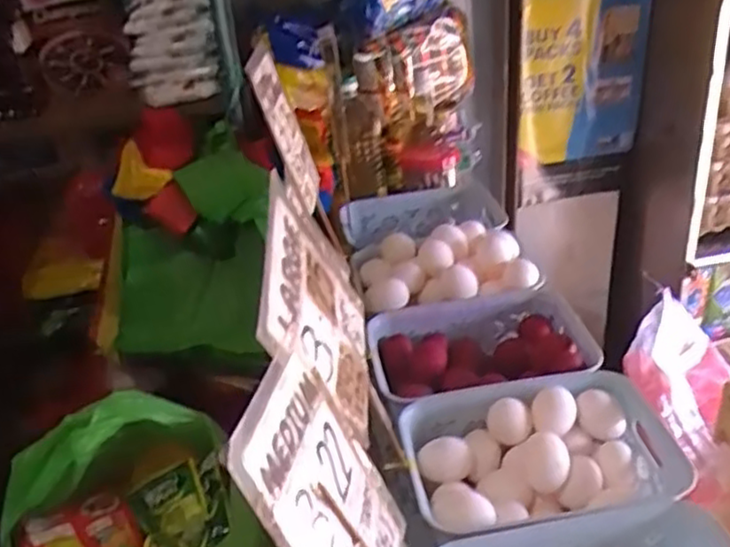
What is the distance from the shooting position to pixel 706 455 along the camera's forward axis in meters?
1.30

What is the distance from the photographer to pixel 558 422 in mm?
700

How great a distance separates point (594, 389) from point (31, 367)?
3.700 feet

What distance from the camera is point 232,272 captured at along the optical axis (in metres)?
1.19

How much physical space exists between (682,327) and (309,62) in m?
1.04

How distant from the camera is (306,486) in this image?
0.41 metres

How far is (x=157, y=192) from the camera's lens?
44.00 inches

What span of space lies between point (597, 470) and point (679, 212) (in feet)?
3.60

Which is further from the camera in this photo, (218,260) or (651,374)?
(651,374)

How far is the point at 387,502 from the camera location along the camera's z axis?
511mm

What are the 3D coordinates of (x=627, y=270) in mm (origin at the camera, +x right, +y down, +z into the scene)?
(691, -8, 1851)

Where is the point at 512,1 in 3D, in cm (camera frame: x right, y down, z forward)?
(31.1, -57.5, 148.4)

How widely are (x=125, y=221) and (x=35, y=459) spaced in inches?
20.73

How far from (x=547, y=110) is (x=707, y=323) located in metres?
0.69

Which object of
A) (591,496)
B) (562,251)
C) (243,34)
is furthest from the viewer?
(562,251)

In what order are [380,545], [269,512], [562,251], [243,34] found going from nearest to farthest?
[269,512] → [380,545] → [243,34] → [562,251]

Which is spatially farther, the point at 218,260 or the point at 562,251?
the point at 562,251

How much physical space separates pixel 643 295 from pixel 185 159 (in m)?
1.22

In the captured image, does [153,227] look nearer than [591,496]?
No

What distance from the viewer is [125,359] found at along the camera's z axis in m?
1.19

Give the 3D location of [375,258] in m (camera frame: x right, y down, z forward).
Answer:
(0.015, -0.023, 1.035)

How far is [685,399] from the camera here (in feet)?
4.94

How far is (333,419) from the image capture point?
0.48m
